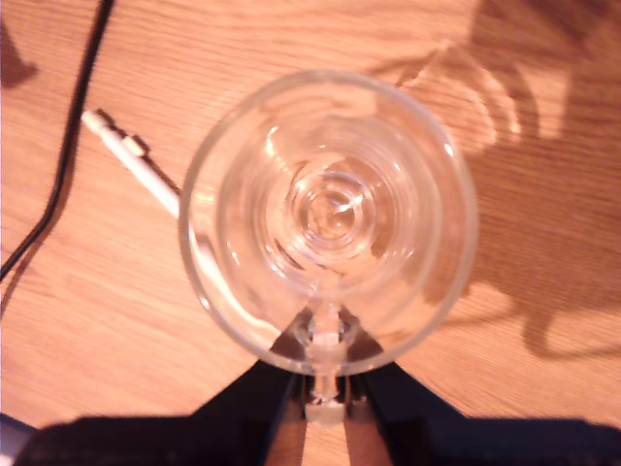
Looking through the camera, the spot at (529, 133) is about 188 mm away.
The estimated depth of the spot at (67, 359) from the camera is 249 mm.
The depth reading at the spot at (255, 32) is 196 mm.
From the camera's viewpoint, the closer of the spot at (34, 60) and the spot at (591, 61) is the spot at (591, 61).
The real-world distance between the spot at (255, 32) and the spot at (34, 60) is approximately 111 mm.
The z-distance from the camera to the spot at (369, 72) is 192 mm.
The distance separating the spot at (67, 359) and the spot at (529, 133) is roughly 263 mm.
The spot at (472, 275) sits 205 mm from the camera.
